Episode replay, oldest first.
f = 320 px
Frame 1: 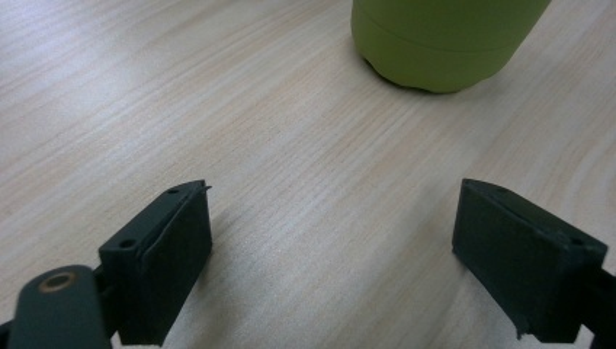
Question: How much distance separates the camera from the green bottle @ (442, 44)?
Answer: 111 mm

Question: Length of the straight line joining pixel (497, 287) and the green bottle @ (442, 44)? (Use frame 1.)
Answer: 81 mm

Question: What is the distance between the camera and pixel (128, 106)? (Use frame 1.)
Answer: 131 mm

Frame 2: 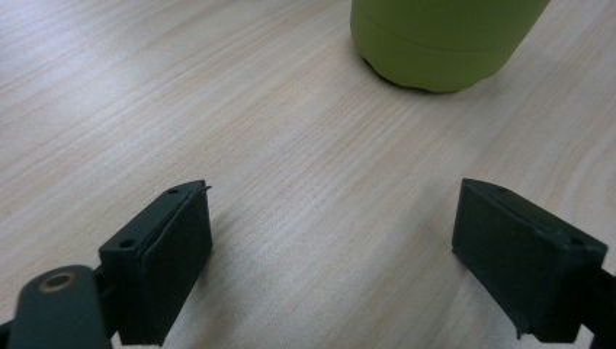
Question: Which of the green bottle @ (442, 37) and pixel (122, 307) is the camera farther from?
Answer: the green bottle @ (442, 37)

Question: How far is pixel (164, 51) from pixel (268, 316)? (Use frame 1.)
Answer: 127 mm

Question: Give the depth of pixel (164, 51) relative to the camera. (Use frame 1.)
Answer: 148 mm

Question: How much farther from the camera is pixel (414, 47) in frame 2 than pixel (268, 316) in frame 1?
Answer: 23 mm

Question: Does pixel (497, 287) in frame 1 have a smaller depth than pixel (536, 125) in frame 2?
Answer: yes

